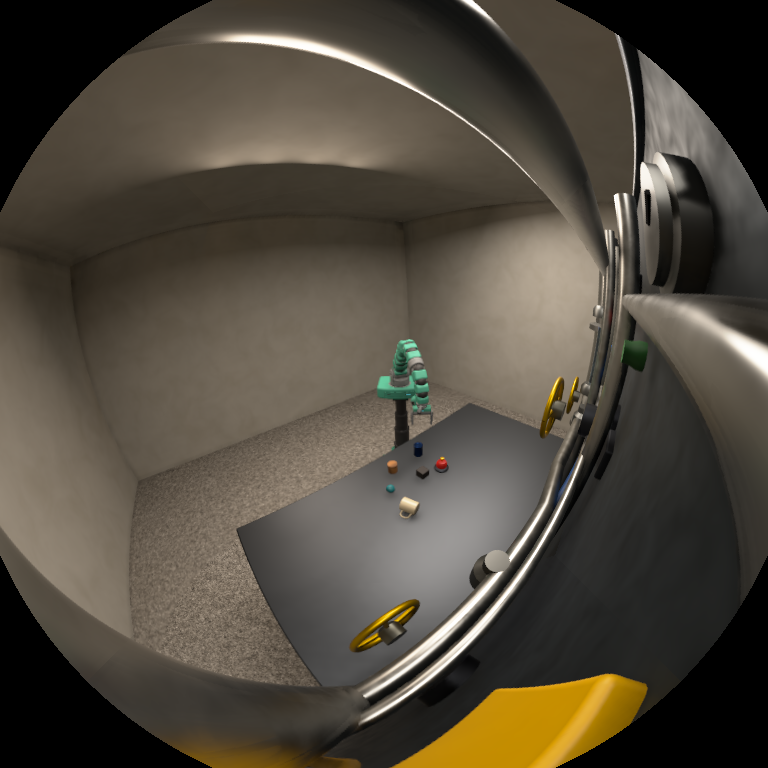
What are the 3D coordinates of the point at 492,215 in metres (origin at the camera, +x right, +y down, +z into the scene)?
(1.539, -2.390, 2.811)

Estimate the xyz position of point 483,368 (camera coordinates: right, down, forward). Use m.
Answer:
(1.600, -0.249, 3.858)

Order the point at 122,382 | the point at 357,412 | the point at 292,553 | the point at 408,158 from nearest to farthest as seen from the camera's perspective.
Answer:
1. the point at 292,553
2. the point at 408,158
3. the point at 122,382
4. the point at 357,412

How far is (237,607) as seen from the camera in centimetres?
116.4

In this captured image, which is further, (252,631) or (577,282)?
(577,282)

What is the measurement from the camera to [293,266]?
3.154 m

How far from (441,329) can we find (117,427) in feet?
17.472

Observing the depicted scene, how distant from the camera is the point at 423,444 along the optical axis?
1.742m

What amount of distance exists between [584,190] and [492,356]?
12.462 ft

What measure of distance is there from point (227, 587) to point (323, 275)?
13.008 feet

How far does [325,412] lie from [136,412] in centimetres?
295.2

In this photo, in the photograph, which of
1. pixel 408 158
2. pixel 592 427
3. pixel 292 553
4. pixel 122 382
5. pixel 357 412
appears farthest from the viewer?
pixel 357 412

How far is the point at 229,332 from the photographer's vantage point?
2.854 m

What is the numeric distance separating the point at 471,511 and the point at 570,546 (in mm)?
779

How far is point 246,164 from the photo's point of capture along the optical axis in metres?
1.225

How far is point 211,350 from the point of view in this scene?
275.1 cm

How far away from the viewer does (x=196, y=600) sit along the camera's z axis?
3.621ft

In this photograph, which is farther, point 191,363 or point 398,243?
point 398,243

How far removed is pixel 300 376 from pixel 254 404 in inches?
32.50

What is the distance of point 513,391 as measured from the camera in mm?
3533

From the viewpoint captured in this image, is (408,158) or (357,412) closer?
(408,158)

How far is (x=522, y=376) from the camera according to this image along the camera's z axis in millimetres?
3342

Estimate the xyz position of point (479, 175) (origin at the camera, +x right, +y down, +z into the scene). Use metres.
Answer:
(0.959, -2.095, 1.809)
